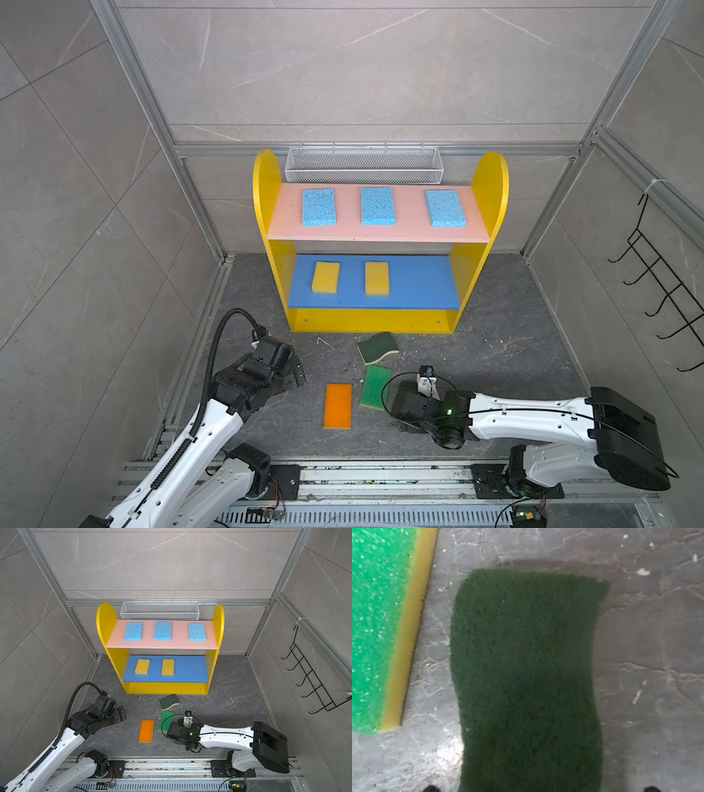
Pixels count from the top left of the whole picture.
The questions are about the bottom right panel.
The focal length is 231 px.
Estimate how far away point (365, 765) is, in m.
0.138
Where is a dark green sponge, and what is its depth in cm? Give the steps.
Position in the image: (527, 701)
Edges: (457, 699), (595, 704)
Size in pixels = sqrt((595 - 457)**2 + (704 - 699)**2) = 138 px
Physical size ~ 6.4 cm
Depth = focal length * physical size / size in pixels = 231 * 6.4 / 138 = 10.7 cm
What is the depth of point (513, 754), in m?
0.106
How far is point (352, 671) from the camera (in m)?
0.114
